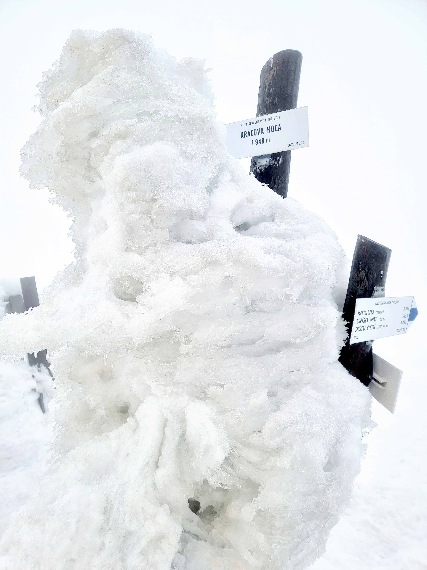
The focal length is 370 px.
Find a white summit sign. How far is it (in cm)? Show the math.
Location: (269, 133)
Endpoints: (226, 143), (308, 124)
Size in pixels = sqrt((308 - 226)**2 + (143 - 124)**2) = 84 px
True size ~ 38.1 cm
Depth = focal length * true size / size in pixels = 370 * 38.1 / 84 = 167.8 cm
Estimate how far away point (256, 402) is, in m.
0.904
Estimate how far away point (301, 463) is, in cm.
86.2
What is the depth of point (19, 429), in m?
2.107
